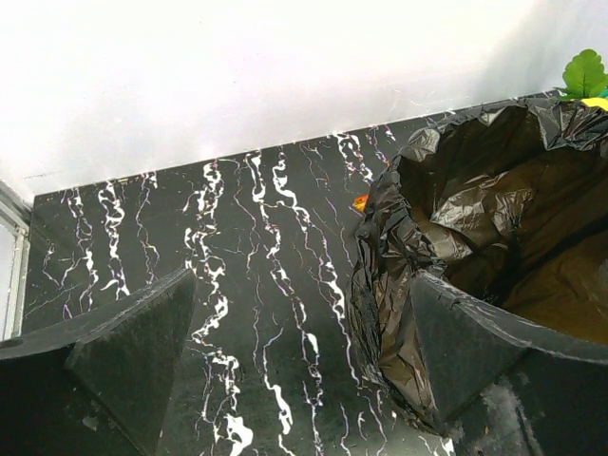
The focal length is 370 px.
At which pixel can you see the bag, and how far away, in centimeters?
[418,237], 22.9 centimeters

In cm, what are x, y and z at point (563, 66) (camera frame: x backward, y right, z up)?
(-69.6, 49.1, 31.5)

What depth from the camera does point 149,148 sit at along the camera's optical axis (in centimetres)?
56.5

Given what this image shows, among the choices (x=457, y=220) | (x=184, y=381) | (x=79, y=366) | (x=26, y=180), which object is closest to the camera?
(x=79, y=366)

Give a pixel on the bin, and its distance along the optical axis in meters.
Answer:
[503,214], 0.375 meters

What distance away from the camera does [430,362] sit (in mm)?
117

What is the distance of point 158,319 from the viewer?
114 mm

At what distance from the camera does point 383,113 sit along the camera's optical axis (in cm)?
65.4

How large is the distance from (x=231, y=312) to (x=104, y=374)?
0.401 metres

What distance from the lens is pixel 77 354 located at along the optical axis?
7.6cm

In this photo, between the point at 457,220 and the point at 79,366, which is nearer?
the point at 79,366

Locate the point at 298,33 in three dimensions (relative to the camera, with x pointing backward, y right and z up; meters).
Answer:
(-0.484, -0.009, 0.260)

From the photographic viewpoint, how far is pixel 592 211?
0.316 meters

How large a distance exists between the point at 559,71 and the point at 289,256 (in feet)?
2.104

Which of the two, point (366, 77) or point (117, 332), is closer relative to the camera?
point (117, 332)

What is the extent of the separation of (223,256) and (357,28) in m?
0.364

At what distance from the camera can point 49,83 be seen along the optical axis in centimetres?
43.9

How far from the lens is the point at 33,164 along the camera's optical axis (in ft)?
1.725

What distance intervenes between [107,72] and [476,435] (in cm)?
52.0
